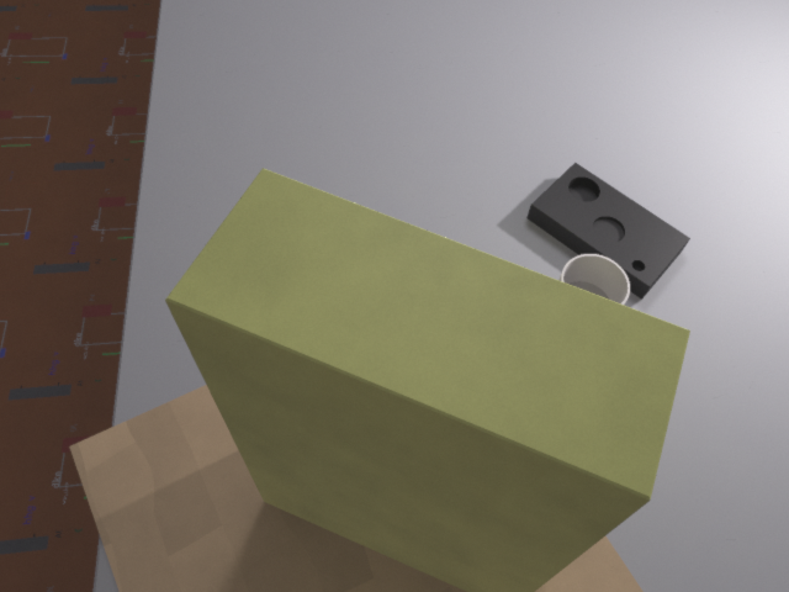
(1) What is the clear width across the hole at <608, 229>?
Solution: around 3 centimetres
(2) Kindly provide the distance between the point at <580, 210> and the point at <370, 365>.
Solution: around 38 centimetres
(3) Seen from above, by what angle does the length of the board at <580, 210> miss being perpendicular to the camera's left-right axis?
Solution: around 50°
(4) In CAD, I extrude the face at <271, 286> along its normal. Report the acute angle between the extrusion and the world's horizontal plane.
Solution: around 90°
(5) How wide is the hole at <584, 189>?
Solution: around 3 centimetres
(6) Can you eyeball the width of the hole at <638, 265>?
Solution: around 1 centimetre
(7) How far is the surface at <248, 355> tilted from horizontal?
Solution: around 90°
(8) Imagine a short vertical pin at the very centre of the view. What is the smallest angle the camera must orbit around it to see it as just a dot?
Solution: around 31°
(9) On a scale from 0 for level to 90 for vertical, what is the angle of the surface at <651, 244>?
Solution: around 0°
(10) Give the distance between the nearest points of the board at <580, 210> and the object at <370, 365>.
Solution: around 19 centimetres
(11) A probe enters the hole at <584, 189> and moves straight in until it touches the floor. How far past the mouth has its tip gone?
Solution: around 1 centimetre
